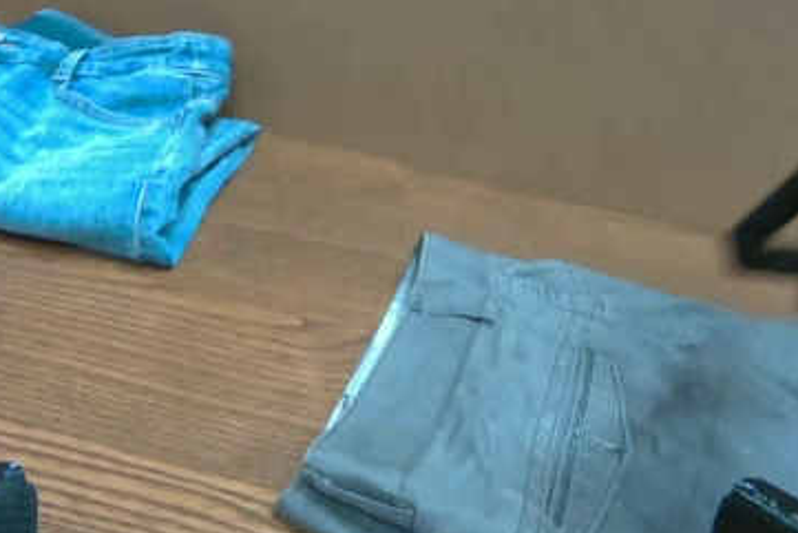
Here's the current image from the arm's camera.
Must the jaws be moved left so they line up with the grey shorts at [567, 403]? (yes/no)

No

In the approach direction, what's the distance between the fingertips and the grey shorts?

About 0.221 m, forward only.

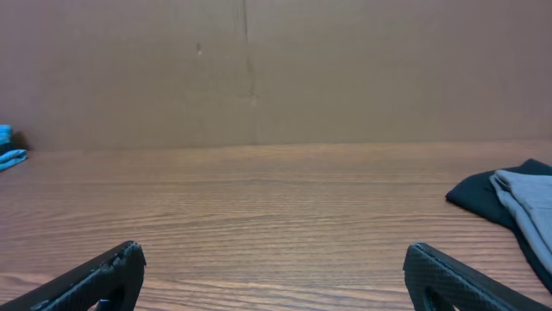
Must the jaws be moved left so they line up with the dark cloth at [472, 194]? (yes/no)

No

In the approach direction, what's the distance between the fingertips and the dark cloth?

About 0.276 m, forward only.

